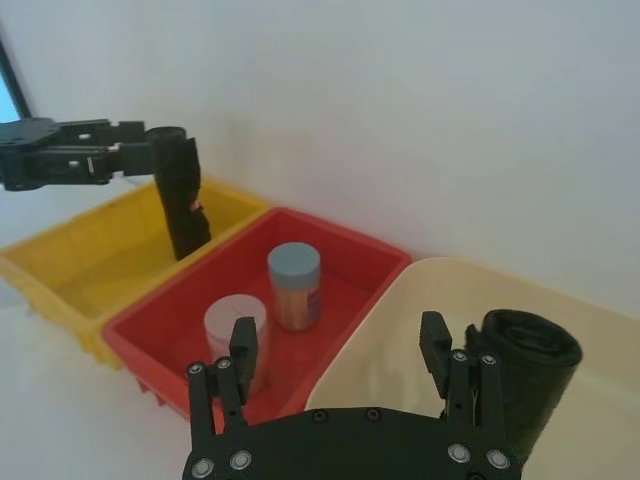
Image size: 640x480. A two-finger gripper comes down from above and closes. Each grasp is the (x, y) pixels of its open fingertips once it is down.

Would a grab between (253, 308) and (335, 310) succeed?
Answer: No

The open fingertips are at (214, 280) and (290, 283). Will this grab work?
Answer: No

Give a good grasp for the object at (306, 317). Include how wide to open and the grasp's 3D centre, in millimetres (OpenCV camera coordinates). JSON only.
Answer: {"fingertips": [[259, 283], [330, 280]], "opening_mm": 70, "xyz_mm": [-25, 42, 392]}

